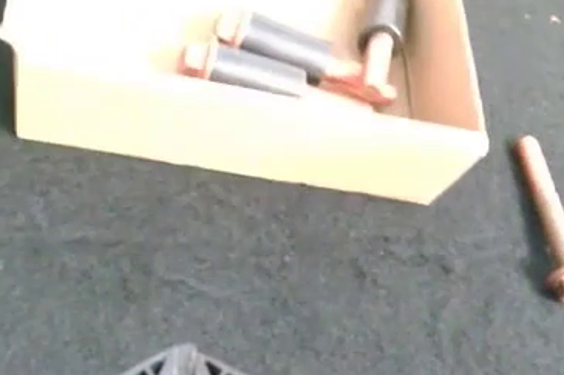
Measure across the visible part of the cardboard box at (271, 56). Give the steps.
Real span ≈ 16.1 cm
Opposite edges: (16, 56), (472, 56)
Span in the image = 472 − 16 = 456 px
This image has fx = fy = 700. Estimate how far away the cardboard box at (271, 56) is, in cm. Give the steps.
Depth = focal length × real span ÷ span in the image = 700 × 16.1 ÷ 456 = 24.7 cm
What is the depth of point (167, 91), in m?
0.218
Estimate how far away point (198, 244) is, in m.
0.235
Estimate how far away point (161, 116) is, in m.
0.228
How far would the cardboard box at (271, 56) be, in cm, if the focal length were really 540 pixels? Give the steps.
Depth = focal length × real span ÷ span in the image = 540 × 16.1 ÷ 456 = 19.1 cm
